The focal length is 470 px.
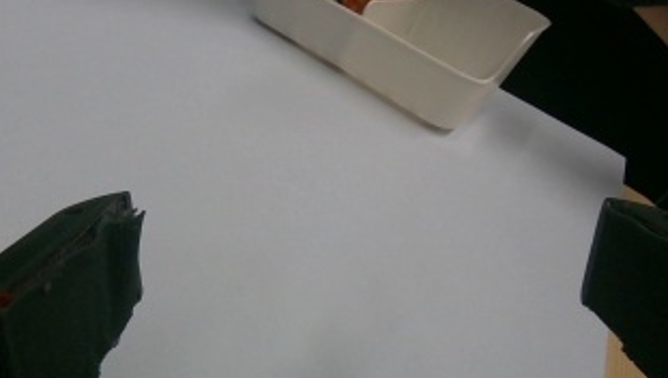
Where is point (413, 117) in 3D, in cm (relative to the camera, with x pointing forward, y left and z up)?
(38.1, -6.4, 5.8)

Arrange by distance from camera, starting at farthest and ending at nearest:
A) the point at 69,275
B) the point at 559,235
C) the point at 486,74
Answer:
the point at 486,74, the point at 559,235, the point at 69,275

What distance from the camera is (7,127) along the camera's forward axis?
21.2 centimetres

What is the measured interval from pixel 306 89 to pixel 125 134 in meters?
0.149

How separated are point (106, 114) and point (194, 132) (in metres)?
0.046

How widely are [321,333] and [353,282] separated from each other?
0.036 metres

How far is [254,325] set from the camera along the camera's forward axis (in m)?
0.181

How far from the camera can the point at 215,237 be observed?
8.22 inches

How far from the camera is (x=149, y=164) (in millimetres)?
228

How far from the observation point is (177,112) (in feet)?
0.885

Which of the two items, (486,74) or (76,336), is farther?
(486,74)

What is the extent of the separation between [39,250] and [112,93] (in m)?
0.226

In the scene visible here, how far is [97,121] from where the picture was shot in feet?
0.784

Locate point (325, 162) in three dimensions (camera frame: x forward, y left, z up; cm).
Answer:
(28.6, 0.6, 1.6)

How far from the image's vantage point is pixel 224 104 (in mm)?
295

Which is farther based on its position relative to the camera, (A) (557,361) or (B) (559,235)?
(B) (559,235)

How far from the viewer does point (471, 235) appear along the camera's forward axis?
284mm

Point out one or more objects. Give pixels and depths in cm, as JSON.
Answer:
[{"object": "tray", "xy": [400, 46], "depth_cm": 35.0}]
